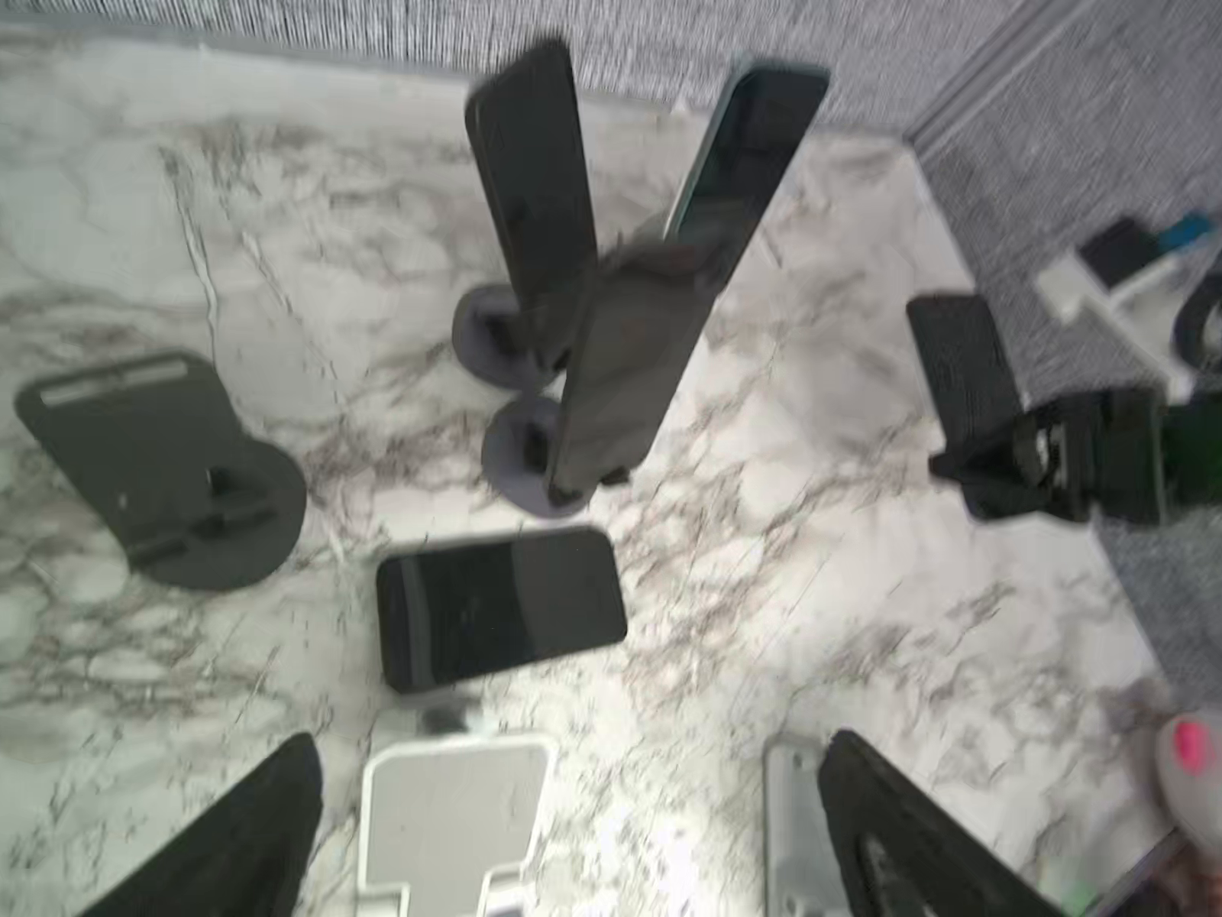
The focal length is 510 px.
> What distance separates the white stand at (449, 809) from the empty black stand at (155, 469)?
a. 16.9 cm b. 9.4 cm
a.
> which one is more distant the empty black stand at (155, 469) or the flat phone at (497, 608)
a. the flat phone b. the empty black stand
a.
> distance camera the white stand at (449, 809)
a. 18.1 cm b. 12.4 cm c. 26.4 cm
a.
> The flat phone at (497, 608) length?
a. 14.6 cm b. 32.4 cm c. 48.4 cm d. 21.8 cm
a.
